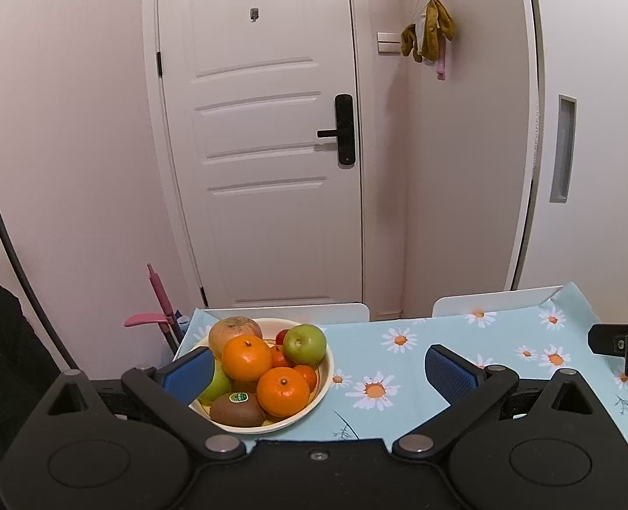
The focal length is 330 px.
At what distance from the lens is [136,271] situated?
3.494 ft

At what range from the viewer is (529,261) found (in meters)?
0.54

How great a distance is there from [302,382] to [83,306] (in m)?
0.76

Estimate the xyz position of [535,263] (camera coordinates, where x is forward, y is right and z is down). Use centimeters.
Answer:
(54.2, 43.6, 1.1)

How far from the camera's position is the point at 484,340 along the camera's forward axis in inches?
17.48

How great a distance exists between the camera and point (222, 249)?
1.43 m

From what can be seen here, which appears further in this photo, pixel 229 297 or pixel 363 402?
pixel 229 297

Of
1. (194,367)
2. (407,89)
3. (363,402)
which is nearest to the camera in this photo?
(194,367)

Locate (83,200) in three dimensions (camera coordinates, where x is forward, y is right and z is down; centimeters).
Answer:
(77.1, -66.4, -16.9)

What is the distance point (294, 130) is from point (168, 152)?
0.53m

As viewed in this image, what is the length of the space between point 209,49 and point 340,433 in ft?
4.31

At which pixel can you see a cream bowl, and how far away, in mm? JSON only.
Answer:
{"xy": [323, 388], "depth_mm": 355}

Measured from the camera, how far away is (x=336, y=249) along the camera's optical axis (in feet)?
4.68

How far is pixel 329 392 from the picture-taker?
39.0 centimetres

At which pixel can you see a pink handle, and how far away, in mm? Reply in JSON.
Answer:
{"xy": [147, 319], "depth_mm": 622}

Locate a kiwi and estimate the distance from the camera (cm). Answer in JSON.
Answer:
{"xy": [236, 408], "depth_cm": 32.5}

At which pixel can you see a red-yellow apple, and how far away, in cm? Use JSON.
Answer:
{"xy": [234, 327], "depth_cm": 41.1}

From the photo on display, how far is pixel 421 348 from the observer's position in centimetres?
44.5

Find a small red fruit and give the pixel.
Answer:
[282, 335]

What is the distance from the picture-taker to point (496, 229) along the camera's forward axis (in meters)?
0.59

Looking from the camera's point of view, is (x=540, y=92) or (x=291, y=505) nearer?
(x=291, y=505)

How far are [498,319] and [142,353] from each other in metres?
1.11
